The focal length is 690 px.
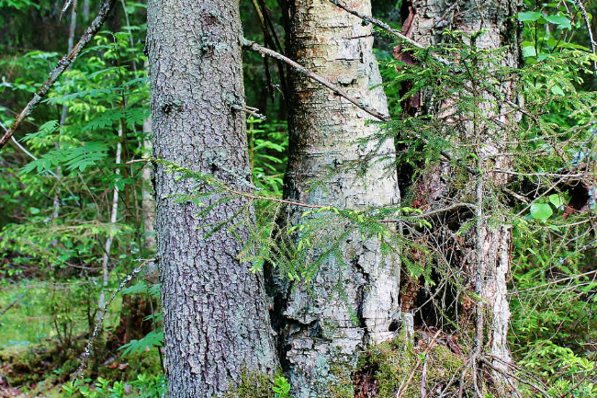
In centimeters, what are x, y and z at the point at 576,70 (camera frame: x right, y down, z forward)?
(133, -61, 318)

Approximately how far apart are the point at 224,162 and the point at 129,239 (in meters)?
3.73

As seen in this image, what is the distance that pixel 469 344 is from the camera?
126 inches

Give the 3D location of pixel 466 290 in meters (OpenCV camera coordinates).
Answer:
(0.67, 0.36, 2.69)

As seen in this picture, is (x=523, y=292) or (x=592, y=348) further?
(x=592, y=348)

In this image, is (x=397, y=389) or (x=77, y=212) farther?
(x=77, y=212)

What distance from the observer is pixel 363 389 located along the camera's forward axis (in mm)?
3257

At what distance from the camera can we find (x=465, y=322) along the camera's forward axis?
3402 mm

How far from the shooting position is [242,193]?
254 centimetres

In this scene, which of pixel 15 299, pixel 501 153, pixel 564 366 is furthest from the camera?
pixel 15 299

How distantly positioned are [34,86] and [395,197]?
6.80 m

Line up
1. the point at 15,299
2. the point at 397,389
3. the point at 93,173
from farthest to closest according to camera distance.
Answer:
the point at 15,299, the point at 93,173, the point at 397,389

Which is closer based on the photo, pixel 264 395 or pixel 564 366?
pixel 264 395

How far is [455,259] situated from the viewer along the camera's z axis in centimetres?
343

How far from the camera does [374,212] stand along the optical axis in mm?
3282

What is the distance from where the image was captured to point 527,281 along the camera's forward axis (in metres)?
3.90

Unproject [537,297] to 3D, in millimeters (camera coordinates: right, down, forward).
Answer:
(1126, 462, 3170)

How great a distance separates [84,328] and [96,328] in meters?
3.92

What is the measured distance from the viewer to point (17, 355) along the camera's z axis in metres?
6.95

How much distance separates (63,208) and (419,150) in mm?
7138

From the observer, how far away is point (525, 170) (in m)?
2.77

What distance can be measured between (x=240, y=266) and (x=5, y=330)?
5809mm

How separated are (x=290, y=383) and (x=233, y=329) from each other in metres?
0.48
